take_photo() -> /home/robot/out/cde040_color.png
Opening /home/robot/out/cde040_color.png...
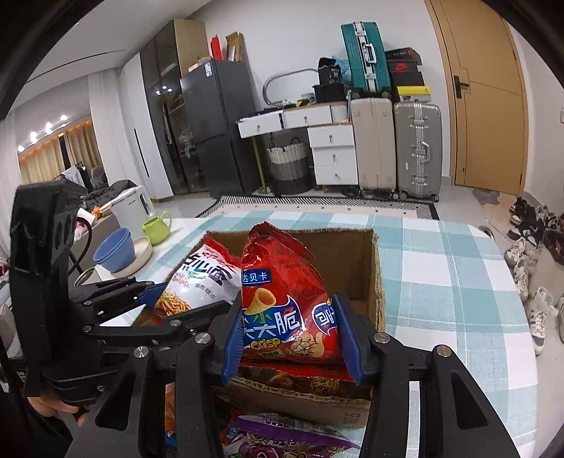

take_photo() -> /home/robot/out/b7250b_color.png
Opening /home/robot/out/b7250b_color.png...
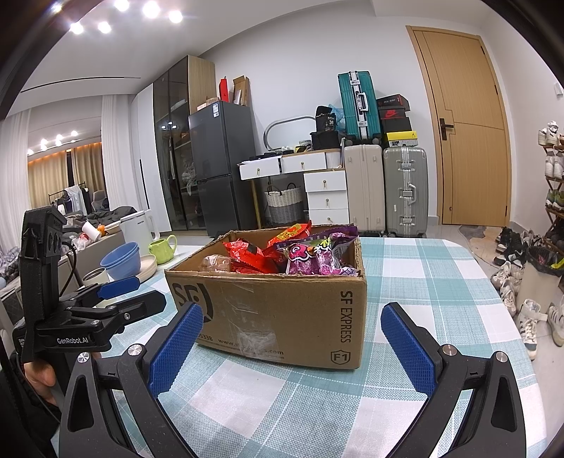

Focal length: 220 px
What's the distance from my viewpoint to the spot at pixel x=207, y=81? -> 2.07 meters
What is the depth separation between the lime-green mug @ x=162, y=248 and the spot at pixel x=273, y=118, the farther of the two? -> 1.32 meters
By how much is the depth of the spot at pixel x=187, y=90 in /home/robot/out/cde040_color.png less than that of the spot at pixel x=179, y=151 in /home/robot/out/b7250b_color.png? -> 0.72 meters
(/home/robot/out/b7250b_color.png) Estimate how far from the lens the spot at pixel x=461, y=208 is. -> 1.78 meters
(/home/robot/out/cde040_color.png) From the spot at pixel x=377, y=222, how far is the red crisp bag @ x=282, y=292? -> 0.38 meters
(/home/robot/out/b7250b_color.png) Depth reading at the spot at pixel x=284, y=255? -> 0.25 meters
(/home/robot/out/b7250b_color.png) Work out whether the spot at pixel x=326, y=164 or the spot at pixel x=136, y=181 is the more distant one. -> The spot at pixel x=136, y=181
